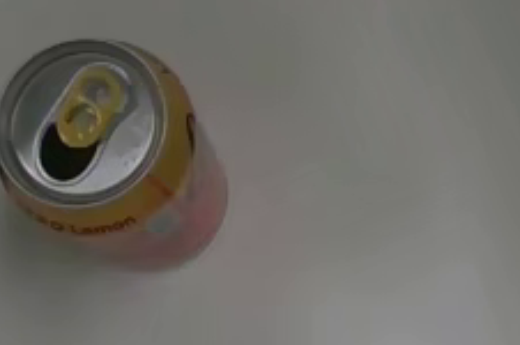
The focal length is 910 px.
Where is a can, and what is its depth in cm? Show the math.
Location: (123, 150)
Edge pixels: (72, 235), (161, 64)
Apparent span = √((161 − 72)² + (235 − 64)²) = 193 px
Physical span ≈ 6.1 cm
Depth = focal length × physical span / apparent span = 910 × 6.1 / 193 = 28.8 cm
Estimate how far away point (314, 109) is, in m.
0.406
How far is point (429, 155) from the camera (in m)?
0.398
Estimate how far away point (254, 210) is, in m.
0.396
